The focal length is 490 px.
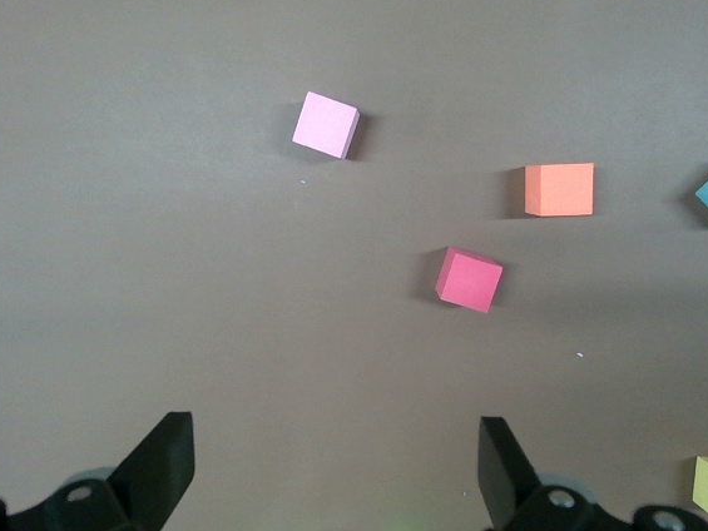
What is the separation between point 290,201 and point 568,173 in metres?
0.343

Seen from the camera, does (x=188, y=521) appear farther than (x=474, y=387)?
Yes

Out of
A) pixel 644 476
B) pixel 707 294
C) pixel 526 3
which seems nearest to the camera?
pixel 526 3

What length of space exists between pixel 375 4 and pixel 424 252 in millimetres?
316

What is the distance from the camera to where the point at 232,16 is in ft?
1.983

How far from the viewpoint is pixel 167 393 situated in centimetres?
70.0

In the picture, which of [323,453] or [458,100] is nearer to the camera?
[458,100]

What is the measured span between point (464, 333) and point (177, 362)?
401mm

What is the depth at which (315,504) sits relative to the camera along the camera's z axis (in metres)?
0.713

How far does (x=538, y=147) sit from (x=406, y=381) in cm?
35.5

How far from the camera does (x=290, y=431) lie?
697 millimetres

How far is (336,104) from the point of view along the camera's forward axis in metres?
0.548

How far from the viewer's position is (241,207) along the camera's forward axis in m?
0.645

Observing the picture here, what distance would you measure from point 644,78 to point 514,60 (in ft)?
0.533

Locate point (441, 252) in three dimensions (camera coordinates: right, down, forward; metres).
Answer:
(0.116, -0.018, 0.637)

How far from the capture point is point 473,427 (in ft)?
2.218

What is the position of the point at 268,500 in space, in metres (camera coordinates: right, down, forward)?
(-0.124, 0.344, 0.718)

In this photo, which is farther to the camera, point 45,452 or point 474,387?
point 45,452

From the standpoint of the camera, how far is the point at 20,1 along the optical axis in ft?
2.035

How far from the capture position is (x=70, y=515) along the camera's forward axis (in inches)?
3.90

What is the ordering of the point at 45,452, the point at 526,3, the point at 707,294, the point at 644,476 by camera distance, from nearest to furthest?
1. the point at 526,3
2. the point at 707,294
3. the point at 644,476
4. the point at 45,452

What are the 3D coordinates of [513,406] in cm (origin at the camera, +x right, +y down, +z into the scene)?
(22.0, 19.5, 66.6)
